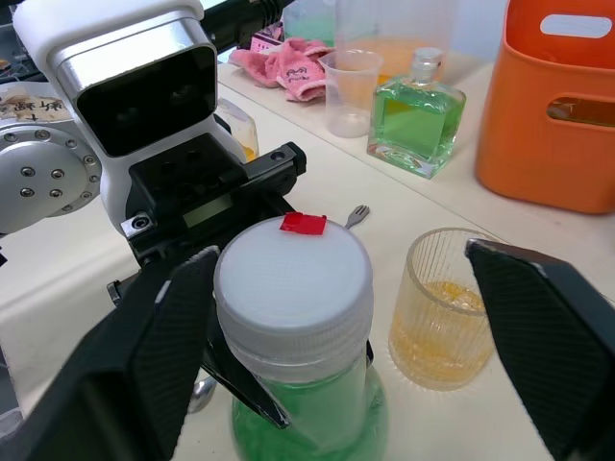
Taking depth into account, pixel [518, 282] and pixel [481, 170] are 36.4 cm apart.
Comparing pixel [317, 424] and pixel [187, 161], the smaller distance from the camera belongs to pixel [317, 424].
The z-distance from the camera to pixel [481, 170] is 40.5 cm.
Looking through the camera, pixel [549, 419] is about 7.1 cm away.
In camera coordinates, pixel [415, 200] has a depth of 41.5 cm.
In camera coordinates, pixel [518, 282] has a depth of 7.8 cm.
